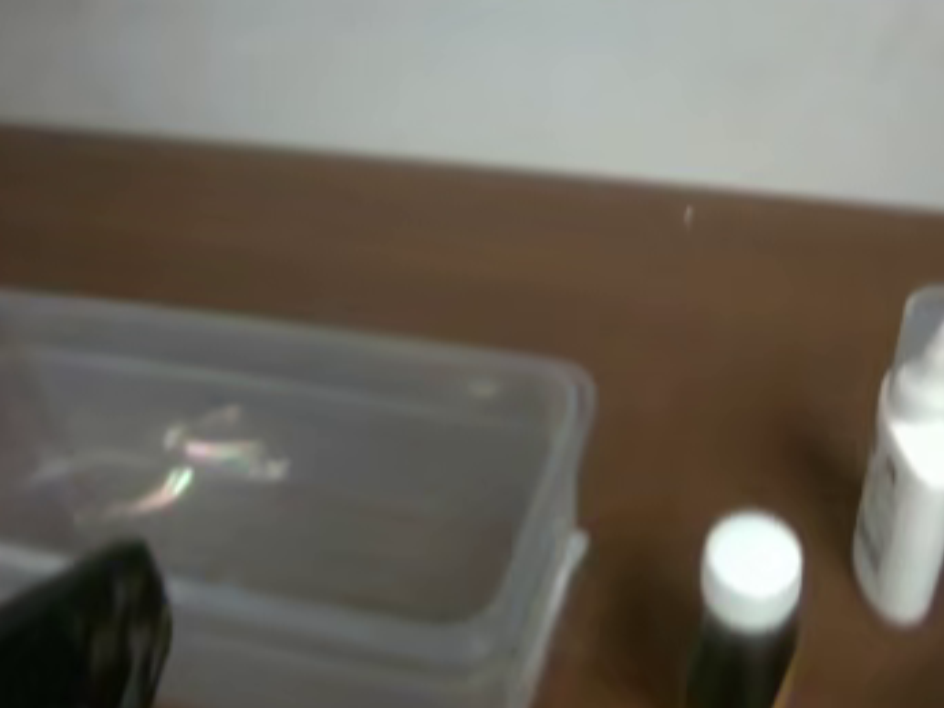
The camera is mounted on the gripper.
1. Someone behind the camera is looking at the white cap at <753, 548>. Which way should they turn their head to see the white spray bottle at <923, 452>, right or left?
right
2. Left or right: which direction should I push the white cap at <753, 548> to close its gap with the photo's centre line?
left
